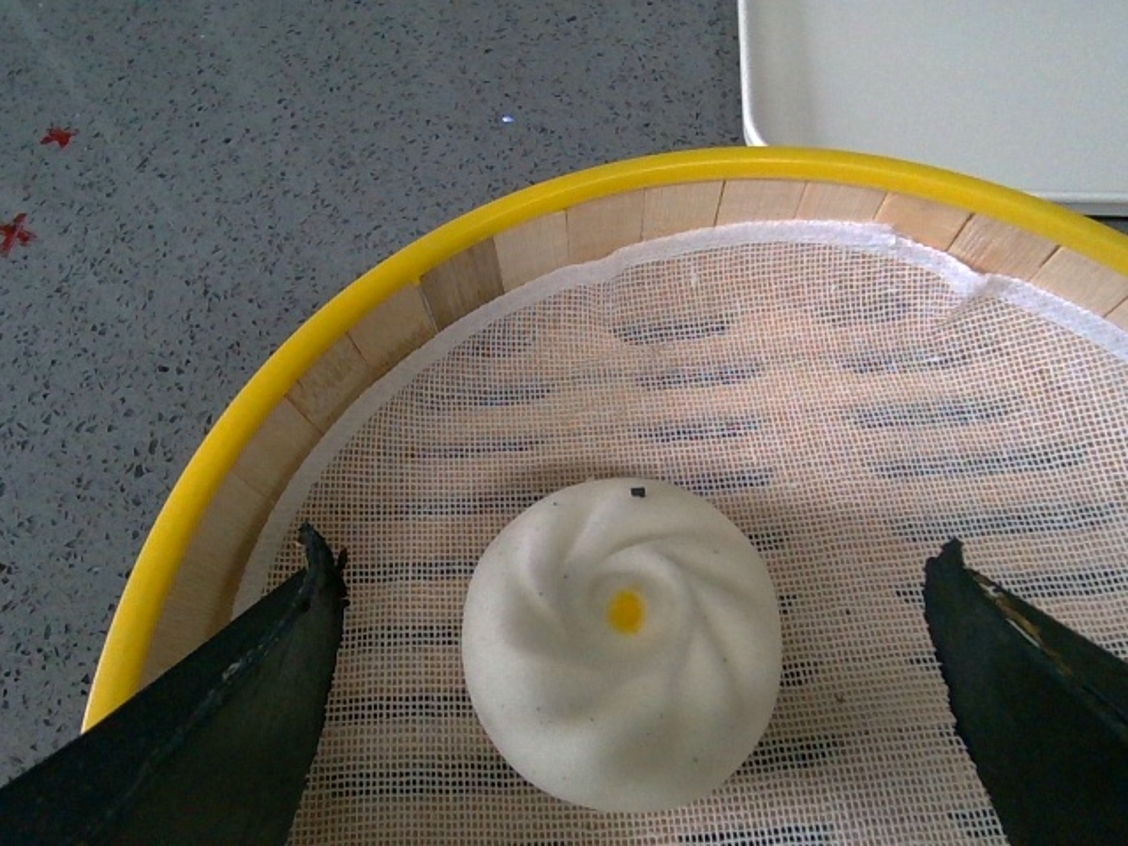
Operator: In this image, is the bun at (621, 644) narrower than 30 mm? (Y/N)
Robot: N
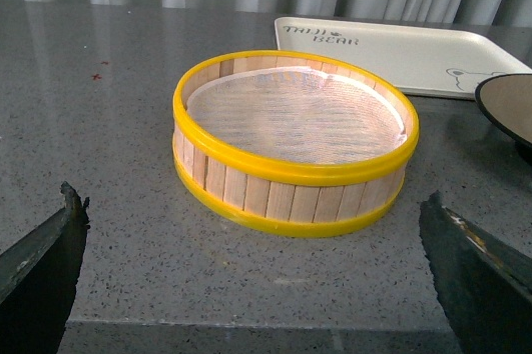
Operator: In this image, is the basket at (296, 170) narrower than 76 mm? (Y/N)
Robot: N
